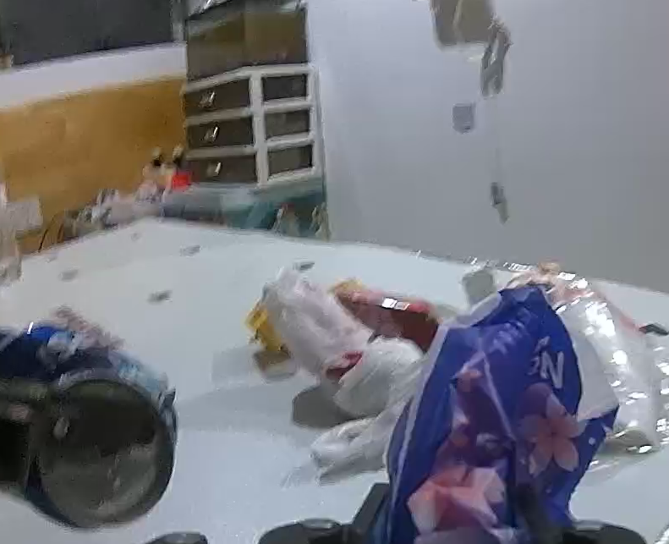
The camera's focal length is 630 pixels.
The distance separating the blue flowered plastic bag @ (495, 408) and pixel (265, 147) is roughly 1.5 m.
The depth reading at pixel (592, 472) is 0.3 m.
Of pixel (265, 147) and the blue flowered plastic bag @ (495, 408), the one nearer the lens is the blue flowered plastic bag @ (495, 408).
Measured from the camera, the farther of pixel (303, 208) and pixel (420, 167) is pixel (303, 208).
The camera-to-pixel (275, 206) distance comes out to 1.6 m.
